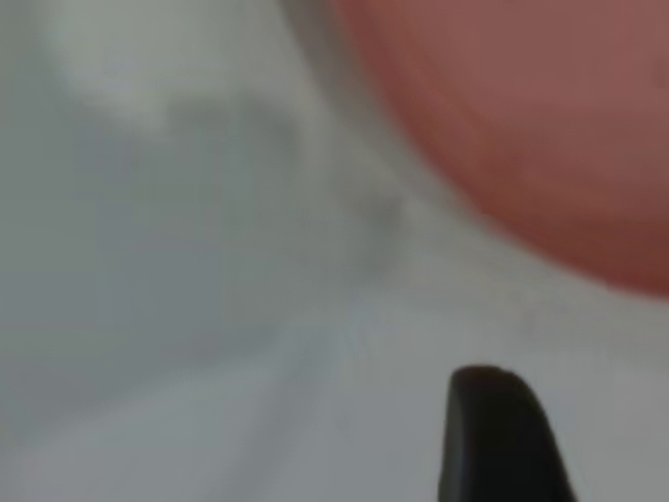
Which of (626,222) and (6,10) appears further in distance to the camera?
(626,222)

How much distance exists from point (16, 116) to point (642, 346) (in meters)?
0.157

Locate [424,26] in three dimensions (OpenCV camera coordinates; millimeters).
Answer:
(20, -49, 261)

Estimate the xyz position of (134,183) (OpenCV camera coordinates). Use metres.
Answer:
(-0.042, -0.014, 0.250)

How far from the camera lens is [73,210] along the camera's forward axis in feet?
0.810

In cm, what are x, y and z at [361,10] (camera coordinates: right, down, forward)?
(0.6, -5.1, 25.2)

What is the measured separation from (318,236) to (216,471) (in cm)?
5.7

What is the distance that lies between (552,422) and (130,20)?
136 millimetres

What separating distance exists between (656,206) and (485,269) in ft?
0.142

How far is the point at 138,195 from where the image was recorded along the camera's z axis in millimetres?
250

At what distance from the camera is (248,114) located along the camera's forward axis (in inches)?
10.02

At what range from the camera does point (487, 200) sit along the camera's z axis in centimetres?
27.0

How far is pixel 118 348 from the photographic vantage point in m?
0.255

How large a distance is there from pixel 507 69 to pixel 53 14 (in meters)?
0.100

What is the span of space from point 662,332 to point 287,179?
102 mm

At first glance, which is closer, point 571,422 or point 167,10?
point 167,10

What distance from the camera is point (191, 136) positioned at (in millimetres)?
252

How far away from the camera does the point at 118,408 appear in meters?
0.258

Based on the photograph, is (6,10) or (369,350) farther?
(369,350)

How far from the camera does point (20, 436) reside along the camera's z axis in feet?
0.827

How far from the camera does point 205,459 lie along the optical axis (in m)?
0.266
